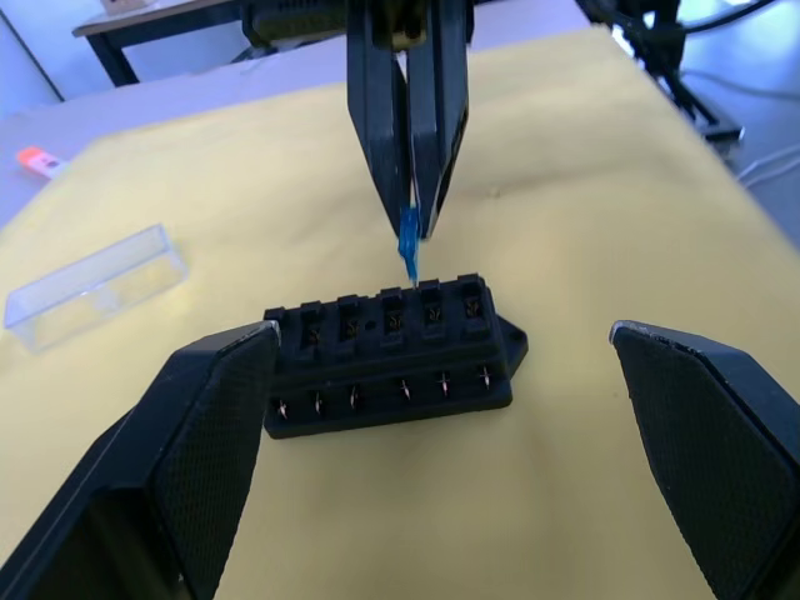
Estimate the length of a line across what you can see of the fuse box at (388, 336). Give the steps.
Actual span ≈ 4.7 cm
Opposite edges: (382, 290), (401, 421)
Apparent span = sqrt((401 - 382)^2 + (421 - 290)^2) = 132 px
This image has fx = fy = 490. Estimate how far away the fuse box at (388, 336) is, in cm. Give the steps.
Distance from the camera = focal length * actual span / apparent span = 490 * 4.7 / 132 = 17.4 cm
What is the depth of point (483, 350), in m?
0.159
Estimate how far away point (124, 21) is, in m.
1.077
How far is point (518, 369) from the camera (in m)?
0.183
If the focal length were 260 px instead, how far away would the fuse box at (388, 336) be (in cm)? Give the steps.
Distance from the camera = focal length * actual span / apparent span = 260 * 4.7 / 132 = 9.3 cm
